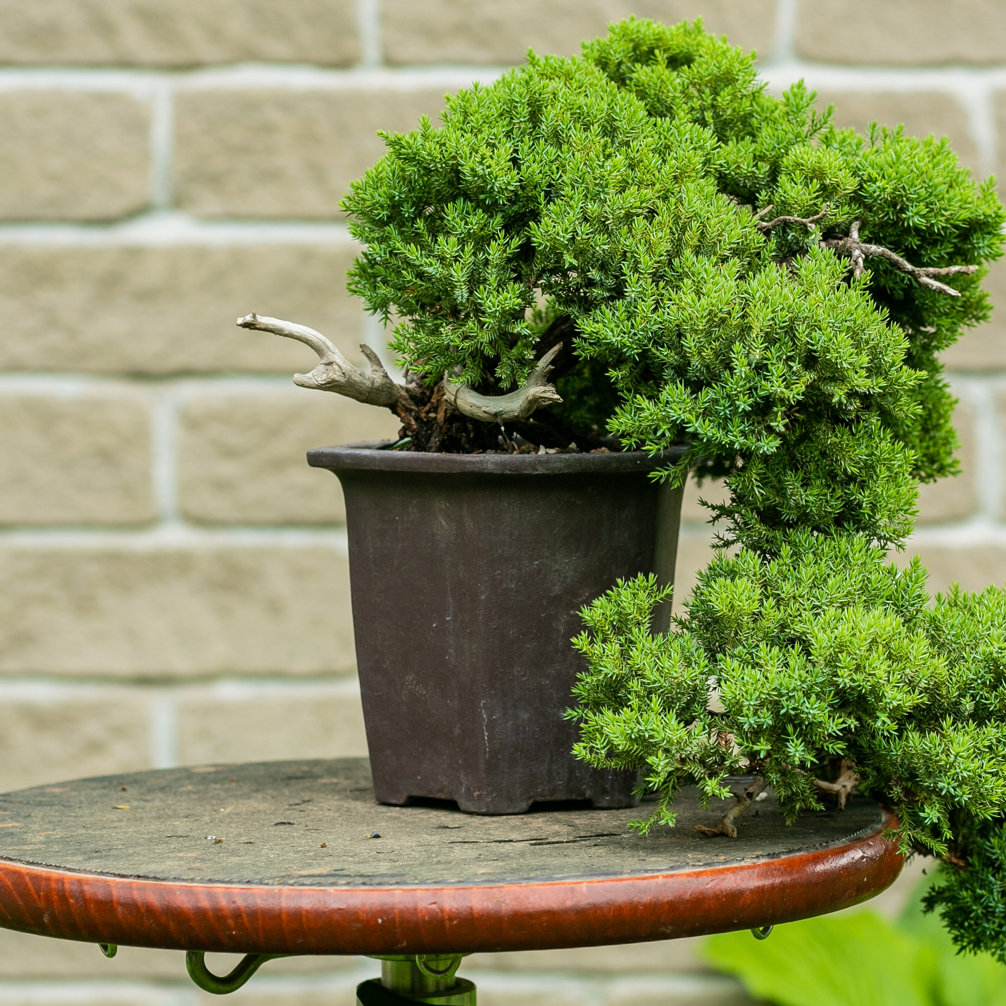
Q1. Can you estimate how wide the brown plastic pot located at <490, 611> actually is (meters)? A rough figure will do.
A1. About 0.16 meters.

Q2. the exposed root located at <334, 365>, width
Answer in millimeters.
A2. 29 millimeters, roughly.

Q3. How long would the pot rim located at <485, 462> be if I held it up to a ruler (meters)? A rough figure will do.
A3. About 0.17 meters.

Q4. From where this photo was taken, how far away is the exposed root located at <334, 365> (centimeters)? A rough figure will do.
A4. Roughly 89 centimeters.

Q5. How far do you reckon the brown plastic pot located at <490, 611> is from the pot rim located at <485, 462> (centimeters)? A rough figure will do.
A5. Close to 7 centimeters.

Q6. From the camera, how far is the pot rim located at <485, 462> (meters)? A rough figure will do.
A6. I'd estimate 0.87 meters.

